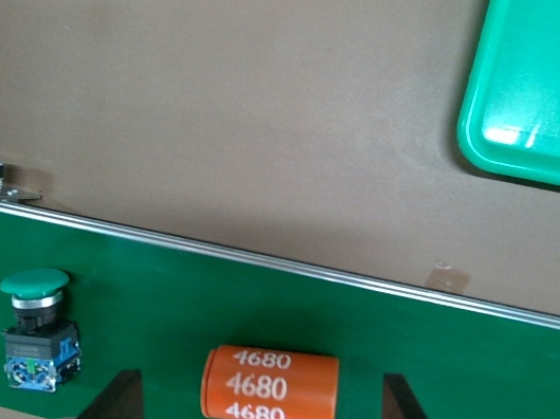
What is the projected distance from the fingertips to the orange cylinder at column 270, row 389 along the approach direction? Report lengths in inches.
about 2.7 inches

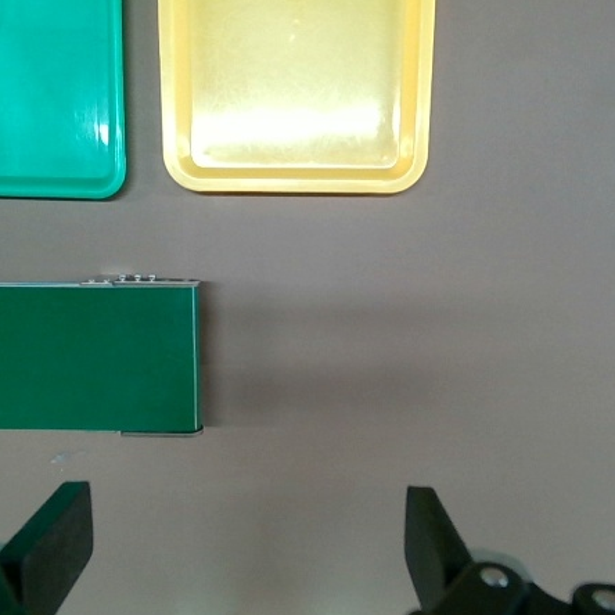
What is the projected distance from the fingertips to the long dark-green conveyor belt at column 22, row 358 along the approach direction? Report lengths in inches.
about 14.5 inches

